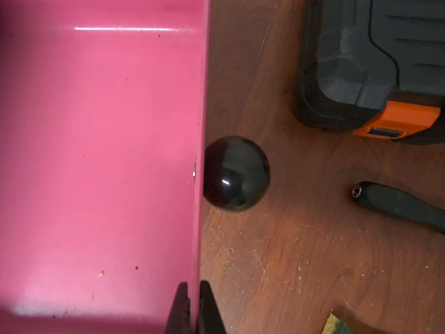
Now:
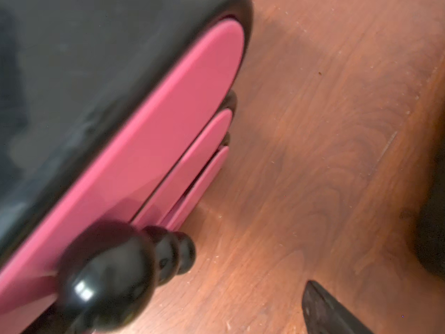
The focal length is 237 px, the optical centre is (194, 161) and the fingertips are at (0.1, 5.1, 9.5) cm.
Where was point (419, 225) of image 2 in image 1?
[293, 93]
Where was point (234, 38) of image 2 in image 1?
out of view
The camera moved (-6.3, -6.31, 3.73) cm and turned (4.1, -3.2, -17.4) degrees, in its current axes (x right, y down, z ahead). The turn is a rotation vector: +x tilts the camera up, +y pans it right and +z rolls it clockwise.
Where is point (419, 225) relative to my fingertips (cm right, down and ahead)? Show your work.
In image 1: (293, 93)
Lens distortion: small
Corrected for the turn = (293, 93) rotated by (-4.1, 3.2, 17.4) degrees = (321, 144)
Shift in x = 321 - 419 = -98 px
Pixels from centre = 321 - 194 = 127 px
Depth = (focal length × move right - pixels from centre × move ahead) / shift = (237 × (-6.3) - 127 × 3.73) / (-98) = (-1493.1 - 473.71) / (-98) = -1966.81 / (-98) = 20.1 cm
Right of the camera ≈ 19.2 cm
Down from the camera ≈ 5.1 cm
Offset = (right, down, depth) - fingertips = (19.2, 5.1, 20.1) - (0.1, 5.1, 9.5) = (19.1, 0.0, 10.6) cm
Between the fingers? no
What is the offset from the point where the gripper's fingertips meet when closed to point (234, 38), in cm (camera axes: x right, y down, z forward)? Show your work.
In image 1: out of view, so can't triangulate
Estimated depth ≈ 8.3 cm
Right of the camera ≈ 1.4 cm
Down from the camera ≈ -4.0 cm
Offset = (right, down, depth) - fingertips = (1.4, -4.0, 8.3) - (0.1, 5.1, 9.5) = (1.3, -9.1, -1.2) cm
Between the fingers? no
